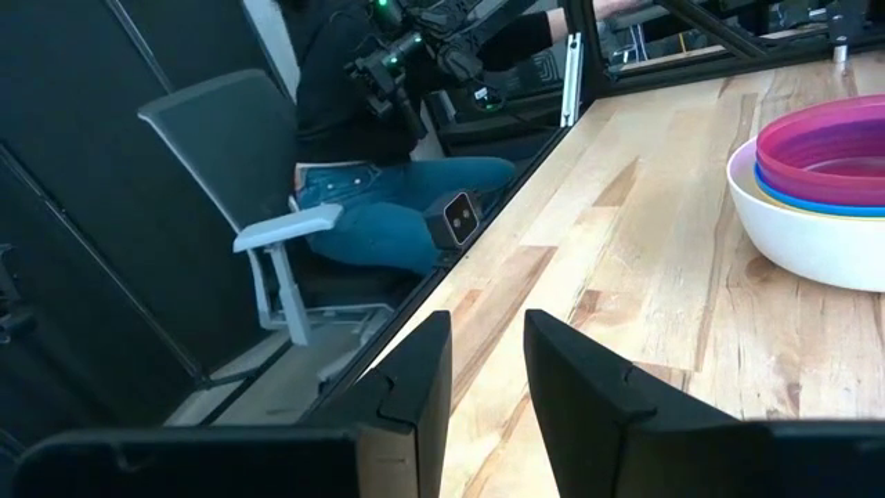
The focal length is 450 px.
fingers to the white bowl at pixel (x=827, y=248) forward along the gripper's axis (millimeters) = 138
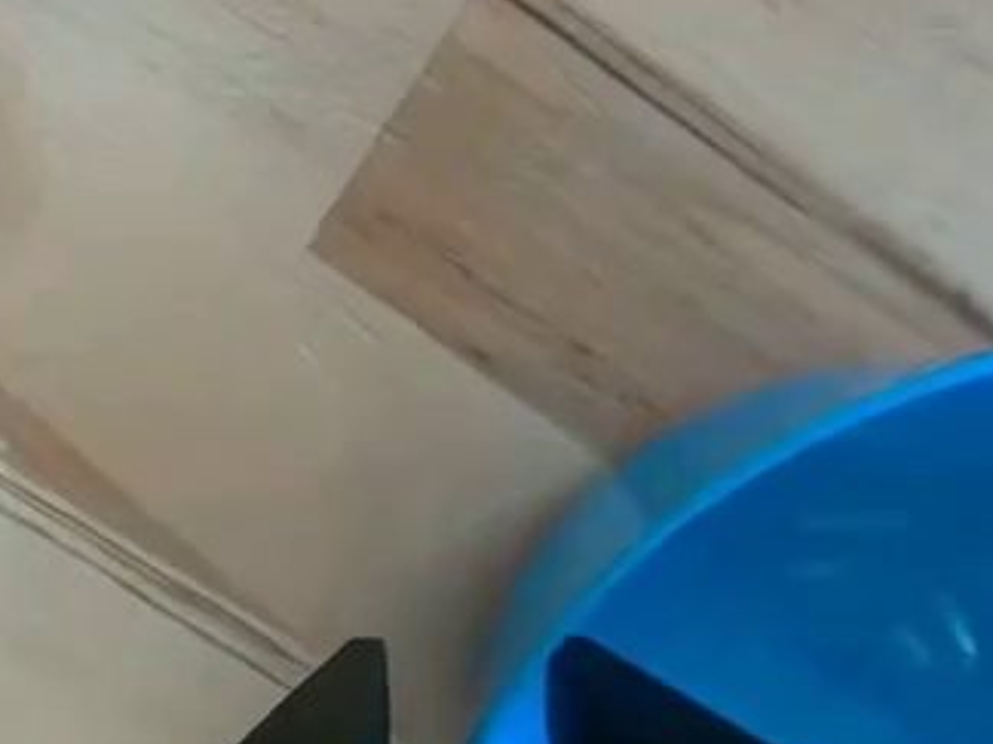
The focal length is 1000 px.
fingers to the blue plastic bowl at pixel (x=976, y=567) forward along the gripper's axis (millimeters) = 25
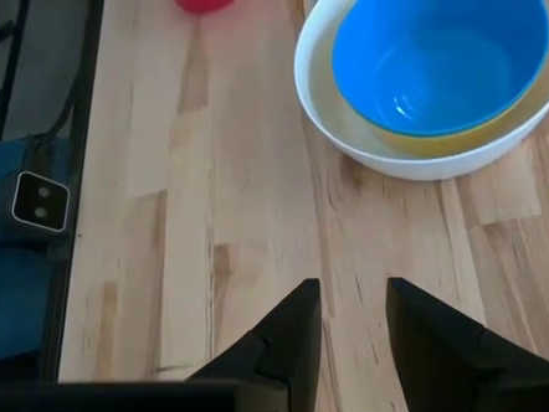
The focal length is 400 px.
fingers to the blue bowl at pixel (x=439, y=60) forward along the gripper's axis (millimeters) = 195
